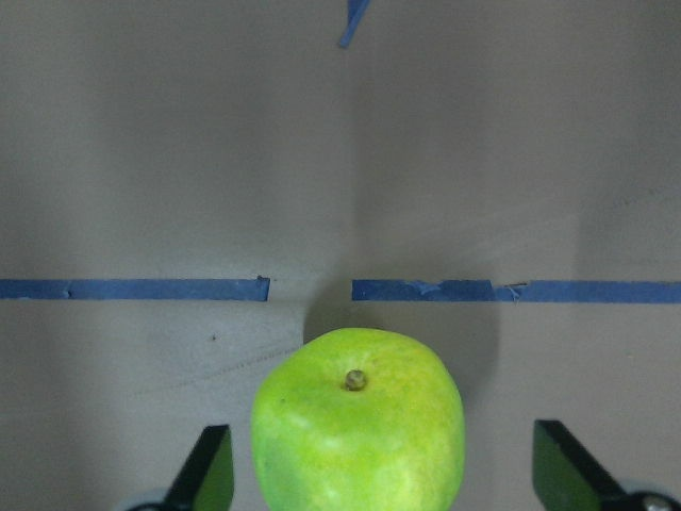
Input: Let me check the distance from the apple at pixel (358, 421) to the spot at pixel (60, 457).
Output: 0.189 m
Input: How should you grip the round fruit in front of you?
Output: Gently, to avoid bruising it
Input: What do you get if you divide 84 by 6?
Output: 84 divided by 6 is 14.
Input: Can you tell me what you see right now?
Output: A round green fruit with a short stem sits between two dark gripper fingers on a plain greyish surface marked with strips of blue tape.
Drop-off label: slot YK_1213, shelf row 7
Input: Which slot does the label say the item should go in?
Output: YK_1213
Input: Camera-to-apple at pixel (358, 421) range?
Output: 0.158 m
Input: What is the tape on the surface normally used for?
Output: Masking or marking surfaces
